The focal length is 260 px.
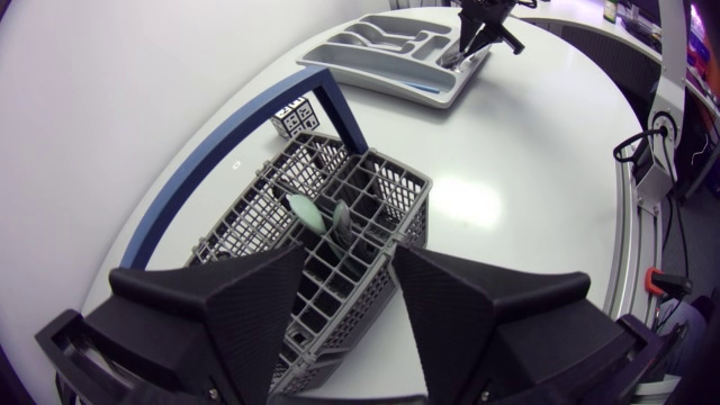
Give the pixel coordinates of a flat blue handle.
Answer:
(209,150)

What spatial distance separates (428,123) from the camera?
1.249ft

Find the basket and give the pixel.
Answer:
(383, 191)

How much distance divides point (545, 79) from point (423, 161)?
1.139 ft

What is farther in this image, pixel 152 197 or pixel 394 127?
pixel 152 197

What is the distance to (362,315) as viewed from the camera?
0.634ft

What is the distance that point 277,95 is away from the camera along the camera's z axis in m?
0.130

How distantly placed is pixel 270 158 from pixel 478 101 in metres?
0.376

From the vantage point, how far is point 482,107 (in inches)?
14.63

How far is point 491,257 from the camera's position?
0.800ft

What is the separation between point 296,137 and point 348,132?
8.1cm

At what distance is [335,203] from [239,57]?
0.654 m

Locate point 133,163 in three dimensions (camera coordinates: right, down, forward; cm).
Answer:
(-55.2, -5.1, 47.7)

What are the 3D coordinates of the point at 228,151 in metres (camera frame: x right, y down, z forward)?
(-0.061, -0.016, 0.119)

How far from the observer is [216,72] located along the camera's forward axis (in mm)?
590

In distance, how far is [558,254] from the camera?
8.44 inches

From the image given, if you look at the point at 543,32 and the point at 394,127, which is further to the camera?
the point at 543,32

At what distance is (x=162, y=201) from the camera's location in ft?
0.330

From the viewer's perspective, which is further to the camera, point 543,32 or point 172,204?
point 543,32
